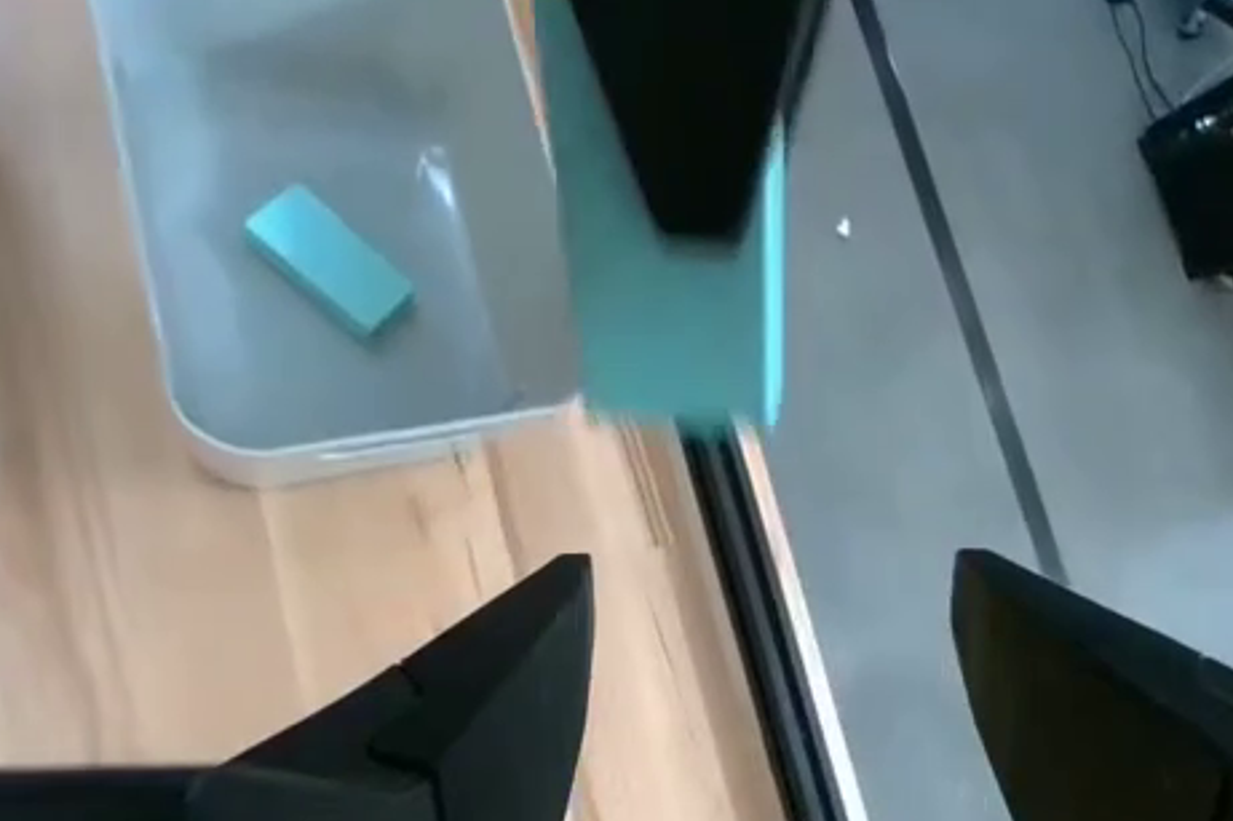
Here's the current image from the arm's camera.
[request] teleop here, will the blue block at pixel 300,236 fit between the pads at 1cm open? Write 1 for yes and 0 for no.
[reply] 0
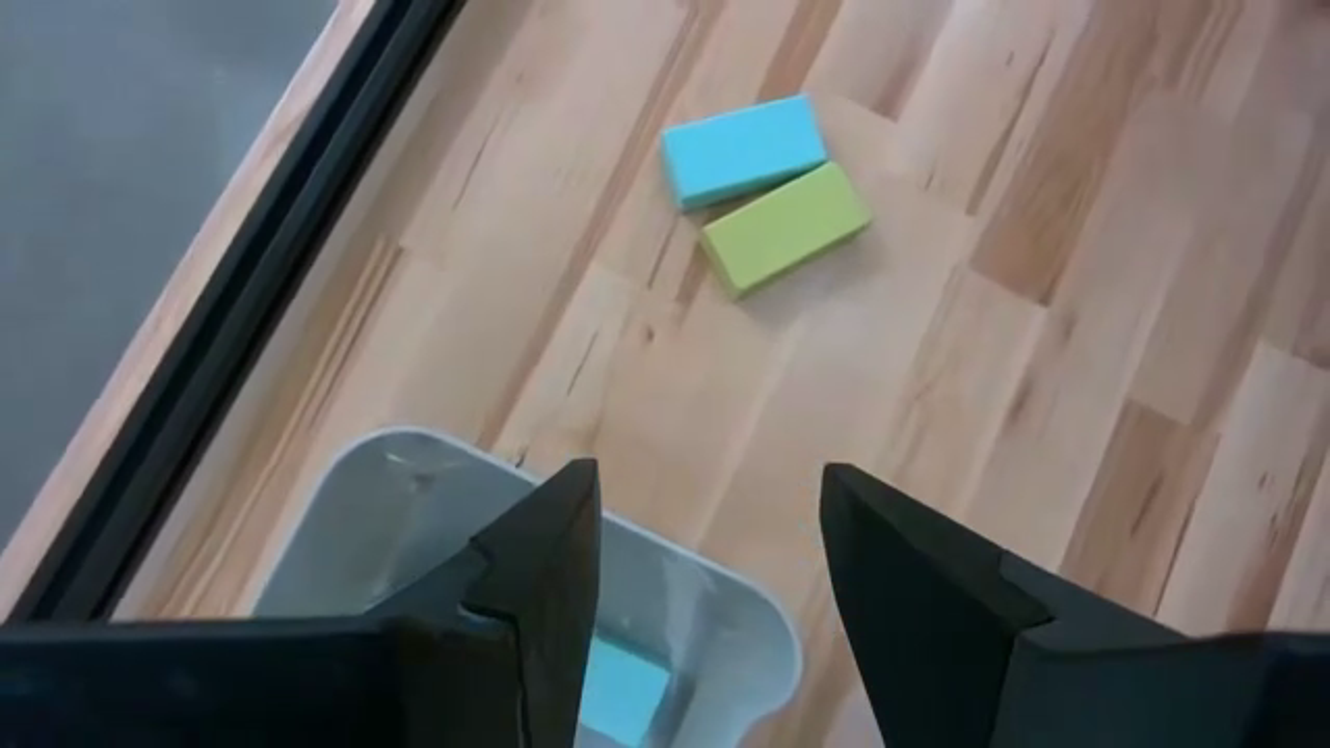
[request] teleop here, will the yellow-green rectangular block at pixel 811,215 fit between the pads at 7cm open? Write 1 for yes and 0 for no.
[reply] 1
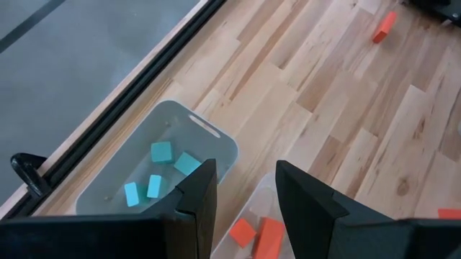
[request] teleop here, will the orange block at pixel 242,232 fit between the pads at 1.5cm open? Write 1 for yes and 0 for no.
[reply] 0
